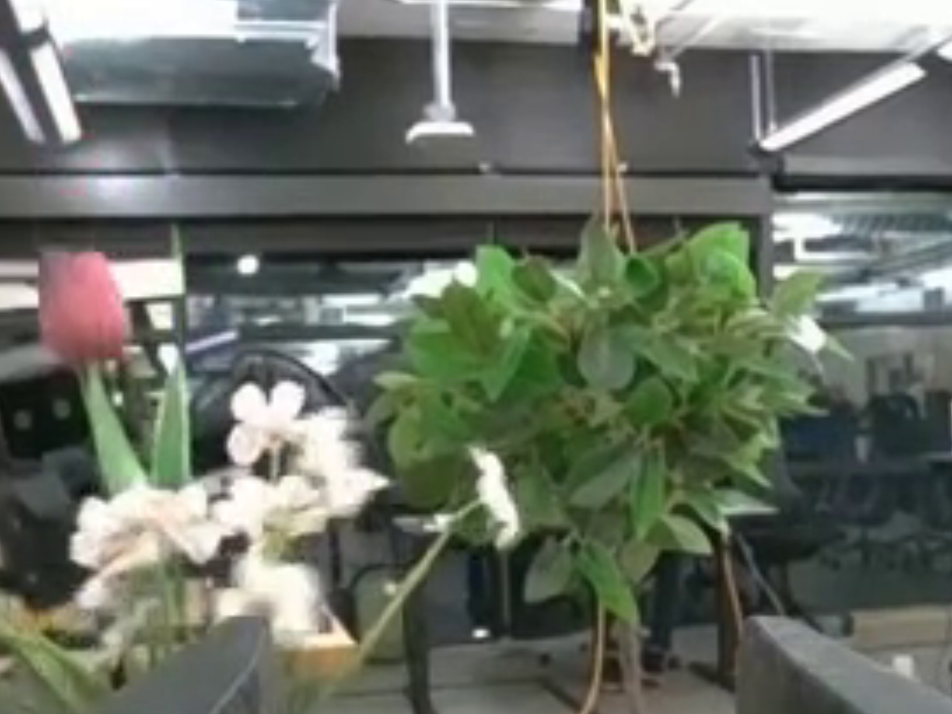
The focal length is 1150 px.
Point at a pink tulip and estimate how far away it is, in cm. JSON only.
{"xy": [85, 313], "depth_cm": 46.8}
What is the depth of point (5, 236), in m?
4.76
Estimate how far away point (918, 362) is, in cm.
536.4
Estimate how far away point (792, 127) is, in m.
5.26
